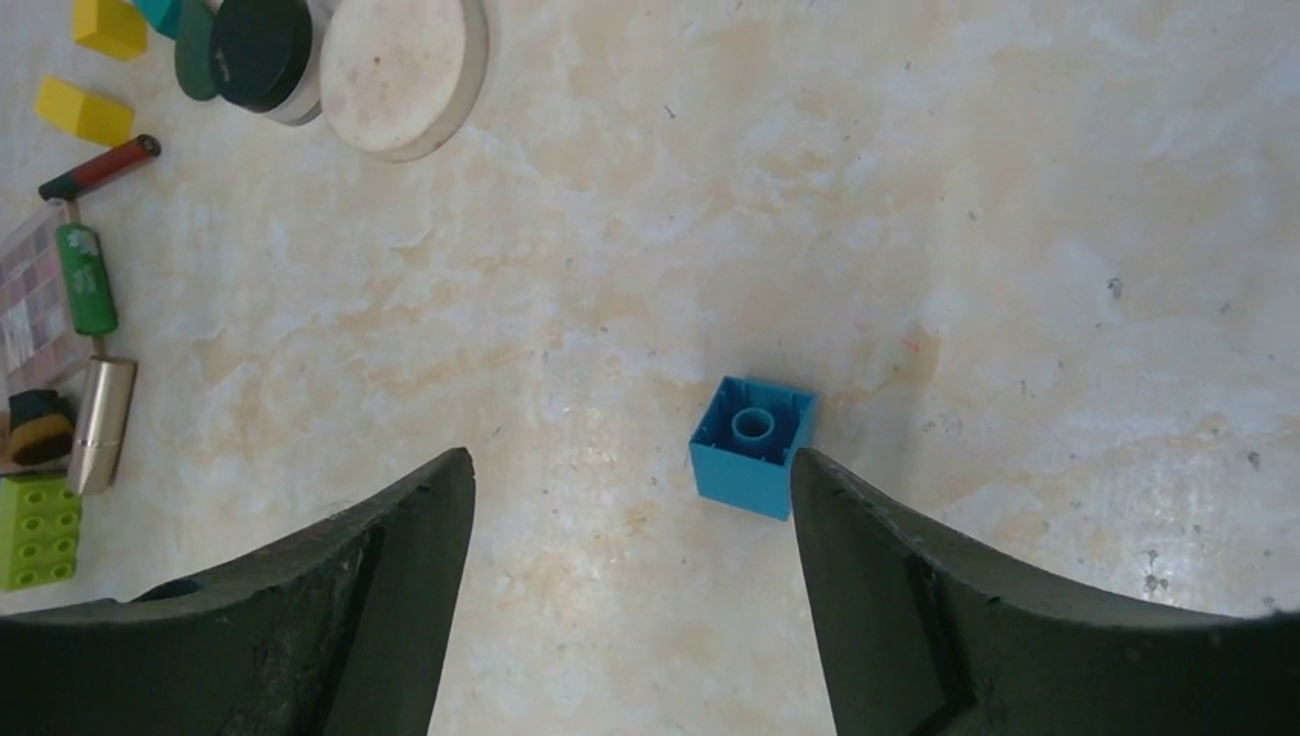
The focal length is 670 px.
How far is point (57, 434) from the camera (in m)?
0.393
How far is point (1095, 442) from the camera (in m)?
0.189
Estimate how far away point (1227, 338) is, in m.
0.177
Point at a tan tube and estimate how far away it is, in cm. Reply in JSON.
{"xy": [111, 371], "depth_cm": 37.1}
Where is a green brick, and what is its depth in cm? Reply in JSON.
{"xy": [39, 502], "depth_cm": 38.4}
